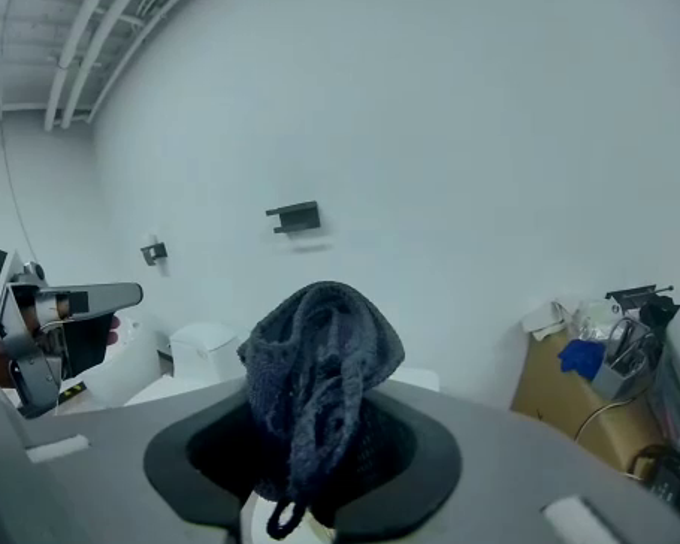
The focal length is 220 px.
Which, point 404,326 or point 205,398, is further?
point 404,326

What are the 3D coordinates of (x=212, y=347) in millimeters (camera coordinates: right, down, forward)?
(-536, 334, 850)

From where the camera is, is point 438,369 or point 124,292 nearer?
point 124,292

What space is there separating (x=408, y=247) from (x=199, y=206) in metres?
1.012

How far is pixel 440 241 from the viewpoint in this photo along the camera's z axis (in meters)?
0.697

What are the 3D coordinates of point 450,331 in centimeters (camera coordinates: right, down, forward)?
(39.9, 21.1, 77.8)

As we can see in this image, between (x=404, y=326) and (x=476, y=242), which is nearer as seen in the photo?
(x=476, y=242)

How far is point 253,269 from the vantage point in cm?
99.6

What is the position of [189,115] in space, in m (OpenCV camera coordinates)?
(-0.746, -0.803, 0.838)

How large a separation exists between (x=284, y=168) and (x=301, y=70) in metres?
0.375

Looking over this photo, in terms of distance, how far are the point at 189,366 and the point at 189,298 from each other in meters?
0.540

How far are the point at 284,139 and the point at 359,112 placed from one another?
29.4 cm

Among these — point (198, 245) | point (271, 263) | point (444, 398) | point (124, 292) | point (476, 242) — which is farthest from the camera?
point (198, 245)

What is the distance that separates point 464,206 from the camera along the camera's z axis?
64.0cm

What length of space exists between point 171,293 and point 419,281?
157.4cm

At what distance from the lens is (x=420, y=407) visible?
0.242 ft

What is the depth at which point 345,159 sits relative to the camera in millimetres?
708

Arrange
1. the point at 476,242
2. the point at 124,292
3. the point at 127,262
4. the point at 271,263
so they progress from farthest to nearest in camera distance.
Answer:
1. the point at 127,262
2. the point at 271,263
3. the point at 476,242
4. the point at 124,292

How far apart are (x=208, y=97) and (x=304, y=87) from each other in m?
0.525

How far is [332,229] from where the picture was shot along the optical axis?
2.651 ft

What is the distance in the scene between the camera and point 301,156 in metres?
0.750

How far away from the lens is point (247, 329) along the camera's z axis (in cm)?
114.7

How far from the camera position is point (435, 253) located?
71.5cm
